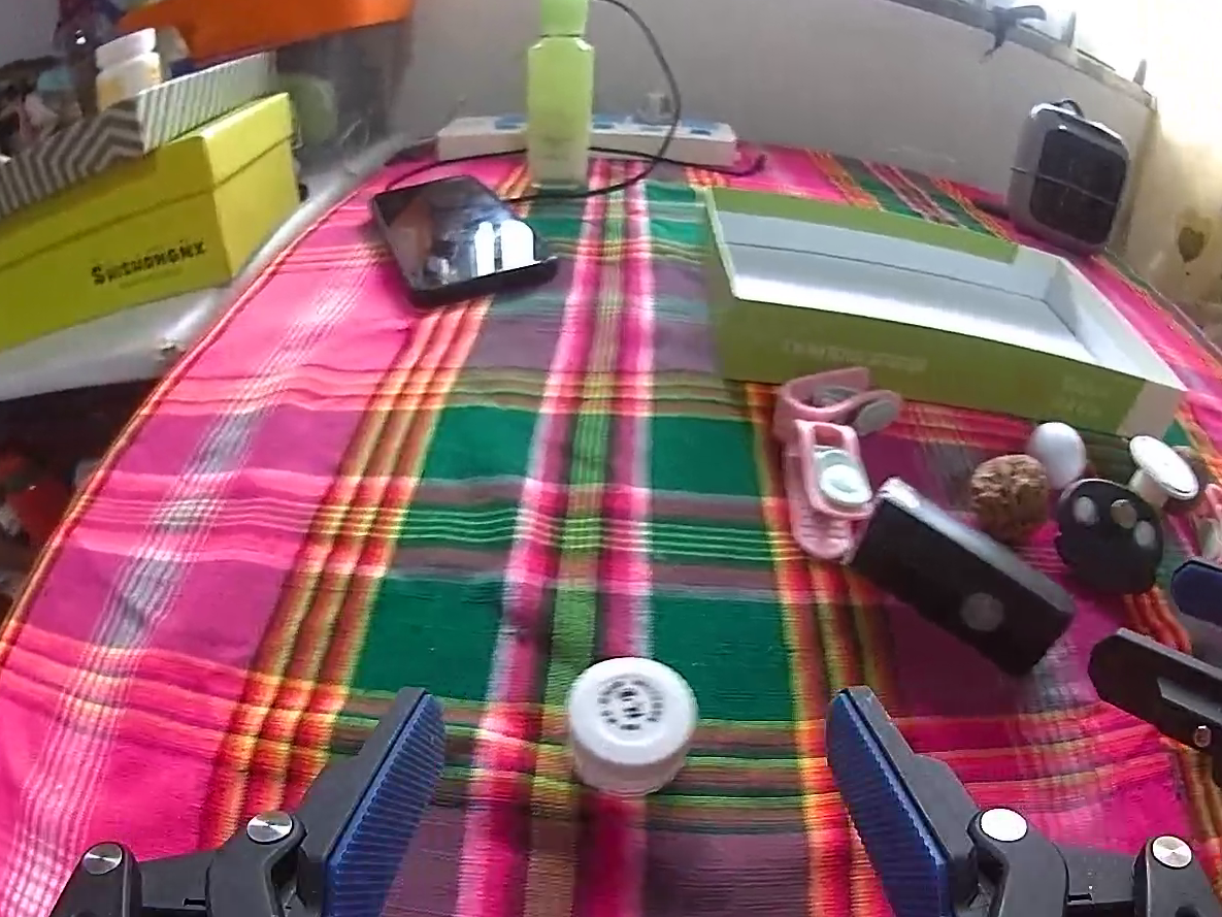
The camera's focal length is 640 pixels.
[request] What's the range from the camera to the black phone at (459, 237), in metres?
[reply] Roughly 0.306 m
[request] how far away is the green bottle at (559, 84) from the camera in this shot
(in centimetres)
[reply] Roughly 34.5 cm
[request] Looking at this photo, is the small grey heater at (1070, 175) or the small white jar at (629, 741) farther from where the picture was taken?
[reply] The small grey heater
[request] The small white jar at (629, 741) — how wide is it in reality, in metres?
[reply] Roughly 0.027 m
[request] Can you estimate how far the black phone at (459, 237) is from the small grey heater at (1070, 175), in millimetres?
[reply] Roughly 522 mm
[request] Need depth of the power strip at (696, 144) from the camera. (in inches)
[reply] Roughly 17.9 in
